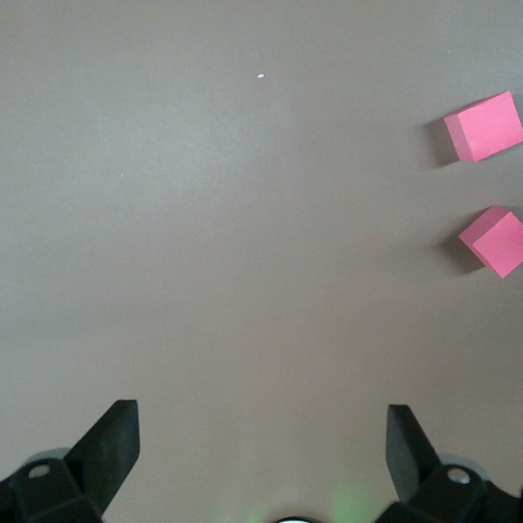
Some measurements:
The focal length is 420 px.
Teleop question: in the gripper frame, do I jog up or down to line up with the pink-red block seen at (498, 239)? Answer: up
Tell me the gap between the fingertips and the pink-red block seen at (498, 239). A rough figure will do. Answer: 0.44 meters
